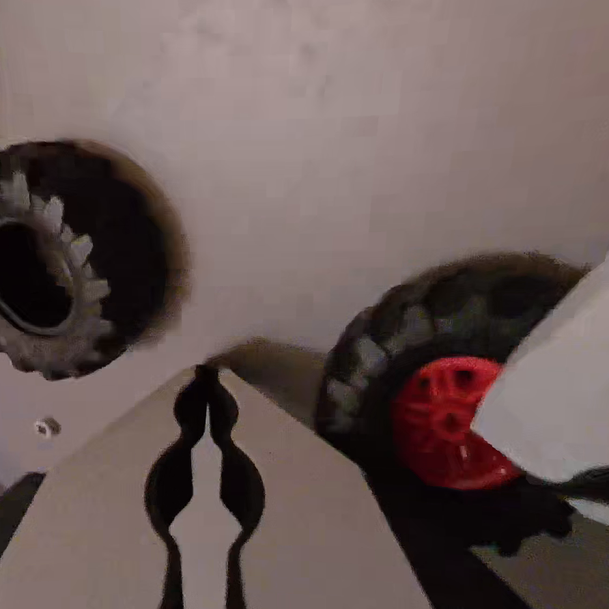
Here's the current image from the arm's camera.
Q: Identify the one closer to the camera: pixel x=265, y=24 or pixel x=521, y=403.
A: Pixel x=521, y=403.
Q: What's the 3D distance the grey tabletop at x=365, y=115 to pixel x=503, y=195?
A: Approximately 32mm.
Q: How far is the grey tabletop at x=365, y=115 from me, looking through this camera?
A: Approximately 129mm.
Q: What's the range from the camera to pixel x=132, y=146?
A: Approximately 144mm.
